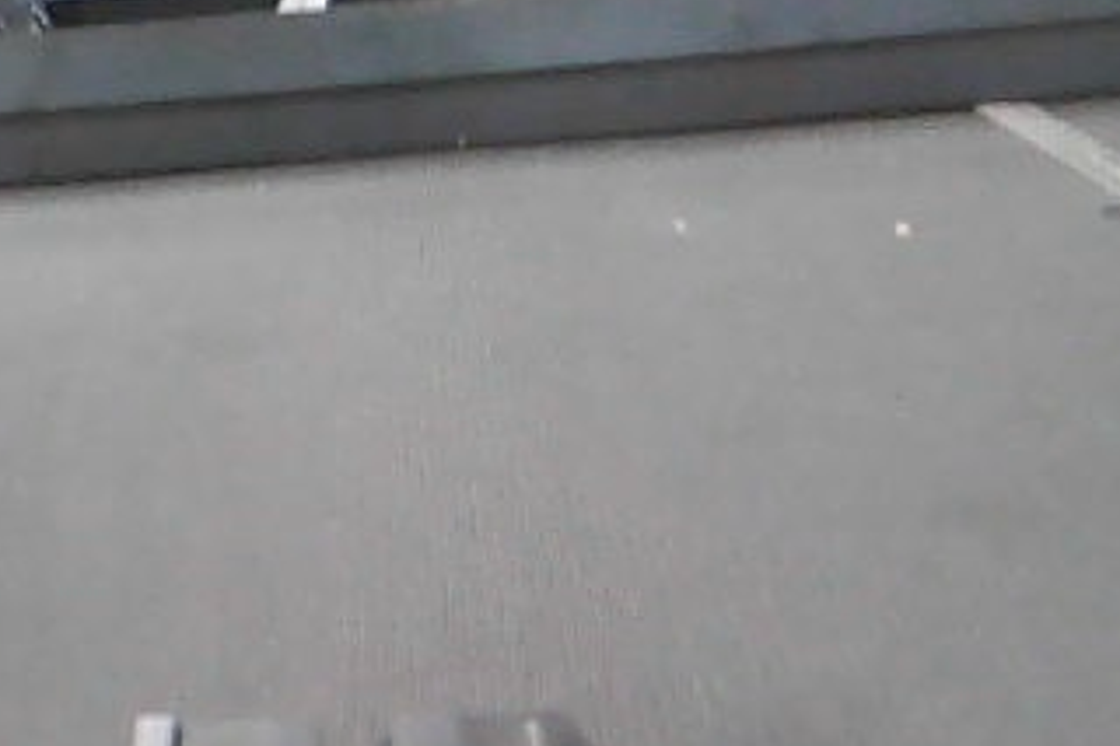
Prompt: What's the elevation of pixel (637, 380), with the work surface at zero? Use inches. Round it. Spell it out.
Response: Zero inches.

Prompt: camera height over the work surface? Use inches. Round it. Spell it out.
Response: Nine inches.

